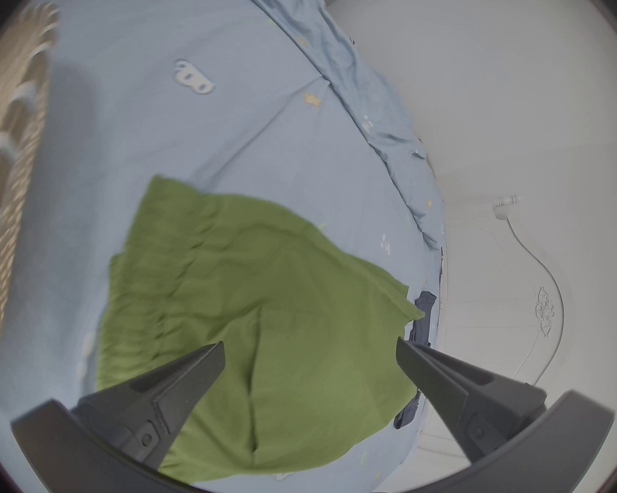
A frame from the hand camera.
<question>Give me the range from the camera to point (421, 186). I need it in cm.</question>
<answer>I'd say 54.4 centimetres.</answer>
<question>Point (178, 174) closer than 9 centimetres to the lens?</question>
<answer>No</answer>
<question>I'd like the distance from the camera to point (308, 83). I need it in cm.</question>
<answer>Somewhere near 26.7 centimetres.</answer>
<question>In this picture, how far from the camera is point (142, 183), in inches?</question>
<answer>Point (142, 183) sits about 4.0 inches away.</answer>
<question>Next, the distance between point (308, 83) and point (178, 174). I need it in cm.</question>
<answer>My estimate is 28.8 centimetres.</answer>
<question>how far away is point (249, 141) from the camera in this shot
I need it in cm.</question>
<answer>Roughly 17.3 centimetres from the viewpoint.</answer>
